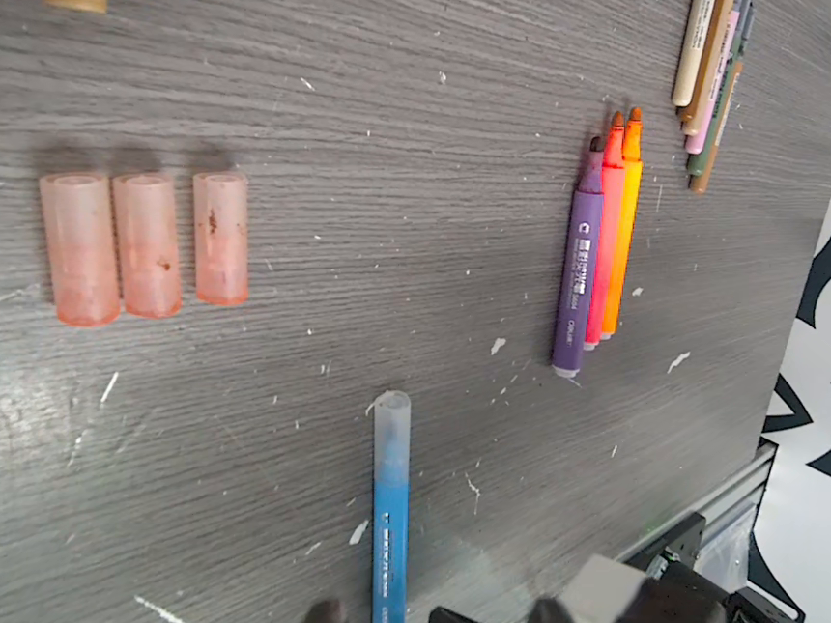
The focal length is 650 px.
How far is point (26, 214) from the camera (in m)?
0.165
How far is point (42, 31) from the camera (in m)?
0.157
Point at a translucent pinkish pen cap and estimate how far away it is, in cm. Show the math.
Pixel: (76, 199)
Endpoints: (72, 173), (91, 325)
Size in pixels = √((91 − 72)² + (325 − 173)²) = 153 px
True size ≈ 3.7 cm
Depth = focal length × true size / size in pixels = 650 × 3.7 / 153 = 15.7 cm
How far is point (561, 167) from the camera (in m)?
0.321
